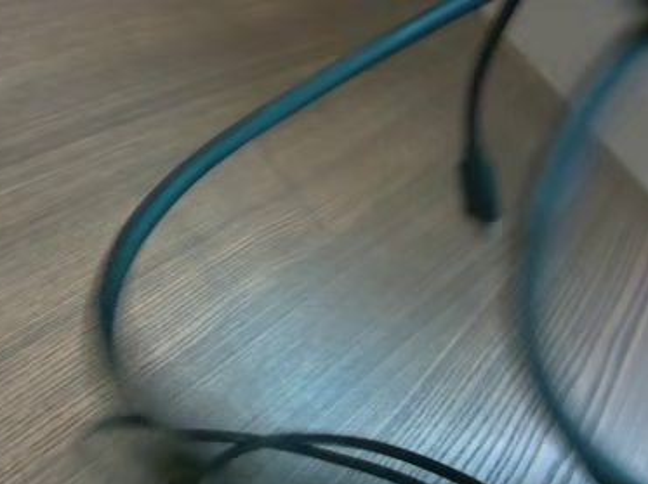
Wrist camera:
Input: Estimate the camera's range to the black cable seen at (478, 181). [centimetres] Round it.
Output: 54 centimeters
